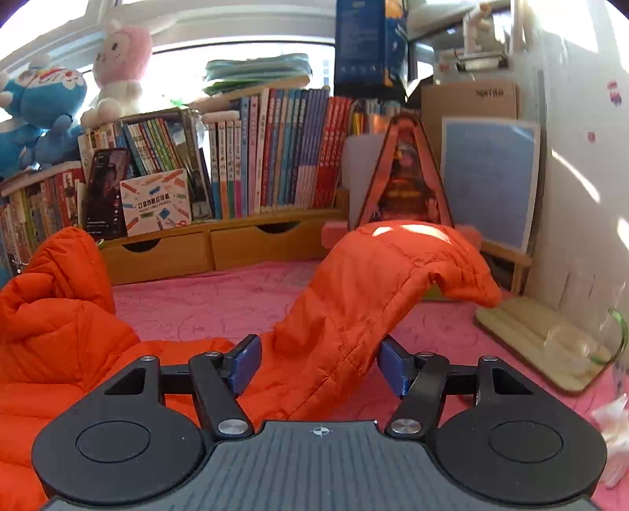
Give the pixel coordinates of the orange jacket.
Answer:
(354,299)

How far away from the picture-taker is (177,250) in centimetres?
44.1

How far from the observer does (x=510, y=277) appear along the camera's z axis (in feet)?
1.272

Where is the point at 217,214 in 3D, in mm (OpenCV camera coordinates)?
(-173, -96, 468)

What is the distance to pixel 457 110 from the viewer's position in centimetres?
37.5

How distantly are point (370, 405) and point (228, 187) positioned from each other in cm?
38.8

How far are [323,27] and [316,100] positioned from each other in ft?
0.927

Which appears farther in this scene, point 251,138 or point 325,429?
point 251,138

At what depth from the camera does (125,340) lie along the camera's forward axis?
0.732 ft

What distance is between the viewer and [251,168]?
459 millimetres

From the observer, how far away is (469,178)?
0.388 meters

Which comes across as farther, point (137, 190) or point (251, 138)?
point (251, 138)

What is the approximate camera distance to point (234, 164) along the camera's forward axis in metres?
0.441

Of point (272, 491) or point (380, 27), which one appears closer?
point (272, 491)

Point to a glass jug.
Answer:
[597, 334]

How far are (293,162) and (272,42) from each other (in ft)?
1.130

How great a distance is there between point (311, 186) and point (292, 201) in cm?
4.4

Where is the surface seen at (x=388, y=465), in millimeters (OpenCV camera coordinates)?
(12, 36, 45)

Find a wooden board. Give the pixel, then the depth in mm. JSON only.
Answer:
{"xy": [539, 342], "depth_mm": 256}

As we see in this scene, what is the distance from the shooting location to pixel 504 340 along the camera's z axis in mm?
271
